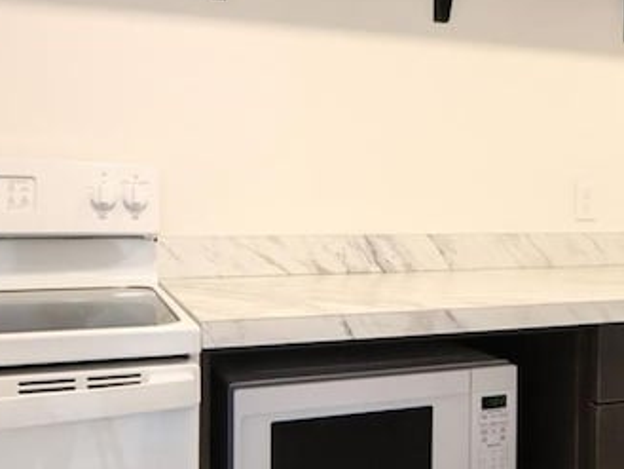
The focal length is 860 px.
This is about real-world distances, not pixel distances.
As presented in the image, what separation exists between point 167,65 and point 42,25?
9.5 inches

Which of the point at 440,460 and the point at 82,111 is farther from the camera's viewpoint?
the point at 82,111

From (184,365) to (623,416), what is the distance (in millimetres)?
762

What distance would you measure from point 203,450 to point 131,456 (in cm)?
12

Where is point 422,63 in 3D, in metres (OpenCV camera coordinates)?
(0.26, -0.40, 2.04)

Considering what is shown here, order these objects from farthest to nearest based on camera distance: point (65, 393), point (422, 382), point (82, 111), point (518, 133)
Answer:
point (518, 133)
point (82, 111)
point (422, 382)
point (65, 393)

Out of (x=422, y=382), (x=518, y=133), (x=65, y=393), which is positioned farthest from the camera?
(x=518, y=133)

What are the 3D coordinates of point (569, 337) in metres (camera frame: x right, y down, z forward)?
(0.46, 0.18, 1.49)

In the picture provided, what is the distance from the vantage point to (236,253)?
1866 mm

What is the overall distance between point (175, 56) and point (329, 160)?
1.28 feet

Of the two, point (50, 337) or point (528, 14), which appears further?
point (528, 14)

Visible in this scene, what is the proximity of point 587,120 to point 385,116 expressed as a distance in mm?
568

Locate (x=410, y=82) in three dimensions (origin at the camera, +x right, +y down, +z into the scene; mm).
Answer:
(232, -355, 2029)

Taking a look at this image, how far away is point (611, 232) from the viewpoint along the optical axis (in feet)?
7.18

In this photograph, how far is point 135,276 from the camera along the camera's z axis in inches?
65.5

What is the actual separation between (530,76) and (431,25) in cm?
29

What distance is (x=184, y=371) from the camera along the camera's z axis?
1.16 meters

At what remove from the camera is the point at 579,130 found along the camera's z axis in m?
2.18

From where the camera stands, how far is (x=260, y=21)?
1915mm

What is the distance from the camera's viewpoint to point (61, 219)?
1.60 m

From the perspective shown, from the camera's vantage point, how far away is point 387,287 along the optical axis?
5.32 ft

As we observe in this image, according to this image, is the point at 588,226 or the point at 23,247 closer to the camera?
the point at 23,247

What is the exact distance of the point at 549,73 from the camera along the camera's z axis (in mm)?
2153
